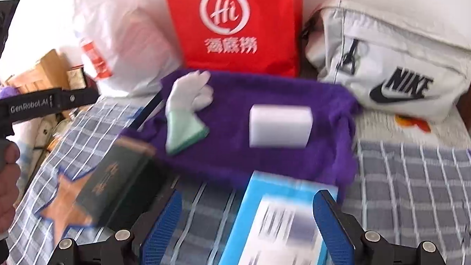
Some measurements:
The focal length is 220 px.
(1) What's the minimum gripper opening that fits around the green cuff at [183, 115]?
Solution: 6.3 centimeters
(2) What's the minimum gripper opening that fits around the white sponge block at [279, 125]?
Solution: 8.2 centimeters
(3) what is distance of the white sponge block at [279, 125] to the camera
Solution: 27.3 centimeters
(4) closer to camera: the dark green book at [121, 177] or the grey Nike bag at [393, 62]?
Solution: the dark green book
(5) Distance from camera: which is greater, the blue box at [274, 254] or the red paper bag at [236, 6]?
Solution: the red paper bag
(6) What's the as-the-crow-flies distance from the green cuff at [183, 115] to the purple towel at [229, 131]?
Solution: 7.7 centimeters
